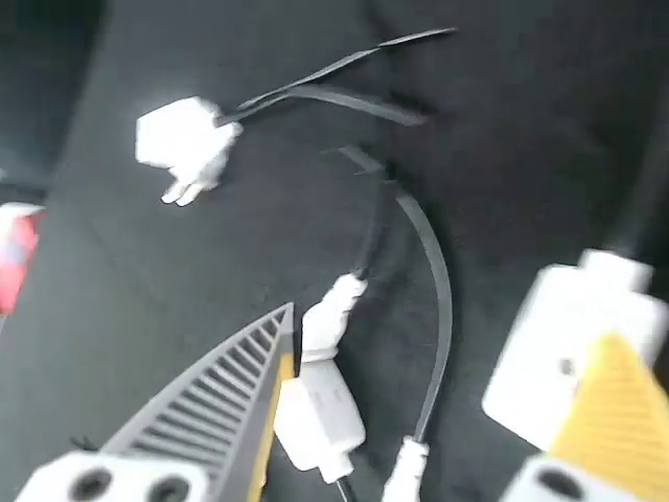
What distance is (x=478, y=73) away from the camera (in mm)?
183

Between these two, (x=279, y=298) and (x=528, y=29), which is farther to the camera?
(x=279, y=298)

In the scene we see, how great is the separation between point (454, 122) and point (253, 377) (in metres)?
0.132

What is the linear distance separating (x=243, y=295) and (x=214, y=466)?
171 mm

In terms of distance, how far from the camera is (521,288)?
6.36 inches

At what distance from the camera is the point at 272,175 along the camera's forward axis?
0.247 m

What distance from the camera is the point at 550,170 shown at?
0.161 m

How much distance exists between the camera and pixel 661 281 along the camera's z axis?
0.450 feet

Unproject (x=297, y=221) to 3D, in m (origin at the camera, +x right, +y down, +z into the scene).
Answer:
(-0.012, -0.011, 0.231)

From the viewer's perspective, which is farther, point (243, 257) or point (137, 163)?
point (137, 163)

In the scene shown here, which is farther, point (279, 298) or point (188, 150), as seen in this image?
point (188, 150)

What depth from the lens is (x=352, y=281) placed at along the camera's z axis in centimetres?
19.3

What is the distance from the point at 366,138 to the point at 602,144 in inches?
3.66

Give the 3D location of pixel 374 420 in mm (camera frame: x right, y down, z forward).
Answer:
(21, 70, 189)

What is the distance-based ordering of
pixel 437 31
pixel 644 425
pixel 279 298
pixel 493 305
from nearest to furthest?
1. pixel 644 425
2. pixel 493 305
3. pixel 437 31
4. pixel 279 298

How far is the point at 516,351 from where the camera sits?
144 mm

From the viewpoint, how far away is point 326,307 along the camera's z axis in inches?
7.44

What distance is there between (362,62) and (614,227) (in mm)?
128

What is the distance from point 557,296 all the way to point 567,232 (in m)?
0.027

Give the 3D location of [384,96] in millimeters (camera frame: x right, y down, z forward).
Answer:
(27, -65, 209)

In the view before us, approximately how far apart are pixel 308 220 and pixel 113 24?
0.916 feet

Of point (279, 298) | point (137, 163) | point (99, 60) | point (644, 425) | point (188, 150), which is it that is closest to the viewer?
point (644, 425)

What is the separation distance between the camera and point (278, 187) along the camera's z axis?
0.795ft
